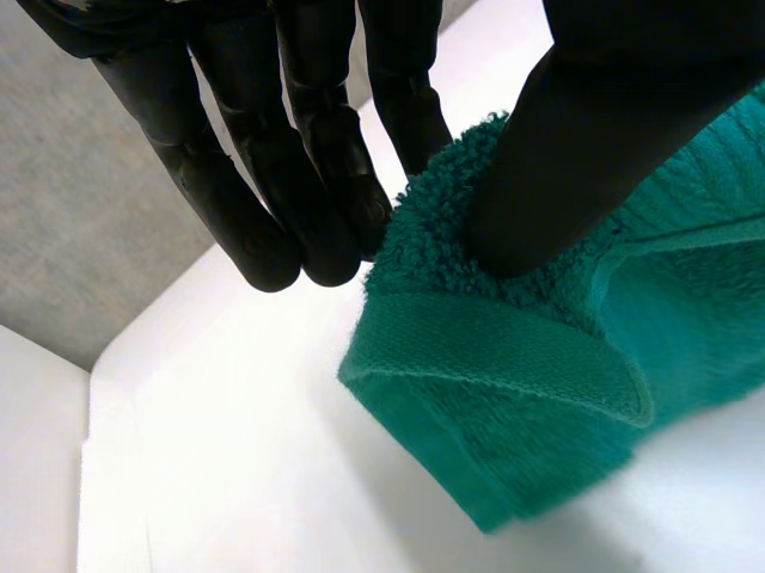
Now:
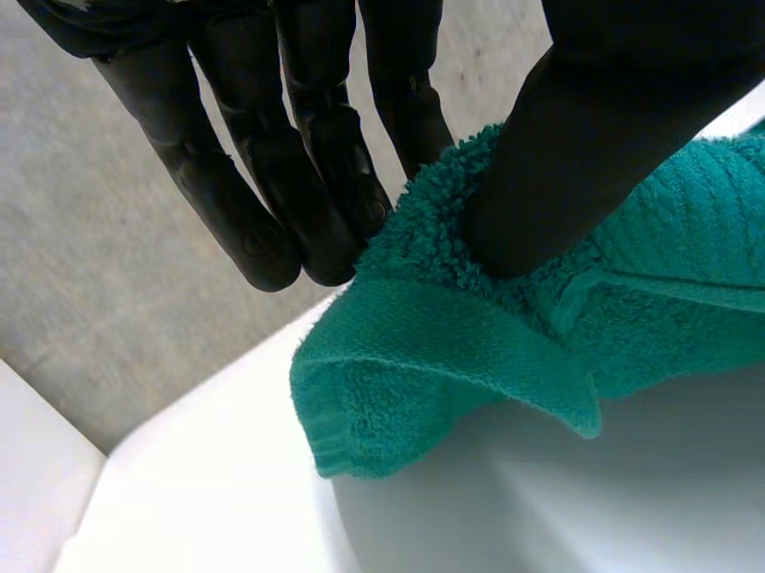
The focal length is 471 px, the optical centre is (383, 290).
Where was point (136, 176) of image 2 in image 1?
[41, 87]
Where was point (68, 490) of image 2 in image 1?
[66, 404]
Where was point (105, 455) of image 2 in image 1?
[88, 371]
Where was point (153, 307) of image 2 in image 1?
[97, 225]
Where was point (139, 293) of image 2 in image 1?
[78, 213]
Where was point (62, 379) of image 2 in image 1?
[22, 309]
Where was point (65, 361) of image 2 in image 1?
[20, 291]
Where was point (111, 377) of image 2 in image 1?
[72, 300]
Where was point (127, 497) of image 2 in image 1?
[126, 399]
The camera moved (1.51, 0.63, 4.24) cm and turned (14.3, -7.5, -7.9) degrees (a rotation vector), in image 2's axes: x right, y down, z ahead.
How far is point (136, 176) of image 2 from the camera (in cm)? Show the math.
Same point in image 1: (41, 87)
Lens distortion: small
Corrected for the turn = (41, 87) rotated by (-14.3, 7.5, 7.9) degrees = (167, 191)
Parallax in x = 167 - 136 = 31 px
Pixels from centre = 167 - 383 = -216 px
Depth = (focal length * move right - pixels from centre * move ahead) / parallax = (471 * 1.51 - (-216) * 4.24) / 31 = (711.21 - (-915.84)) / 31 = 1627.05 / 31 = 52.5 cm
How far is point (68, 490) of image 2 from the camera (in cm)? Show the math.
Same point in image 1: (66, 404)
Lens distortion: small
Corrected for the turn = (66, 404) rotated by (-14.3, 7.5, 7.9) degrees = (107, 481)
Parallax in x = 107 - 68 = 39 px
Pixels from centre = 107 - 383 = -276 px
Depth = (focal length * move right - pixels from centre * move ahead) / parallax = (471 * 1.51 - (-276) * 4.24) / 39 = (711.21 - (-1170.24)) / 39 = 1881.45 / 39 = 48.2 cm
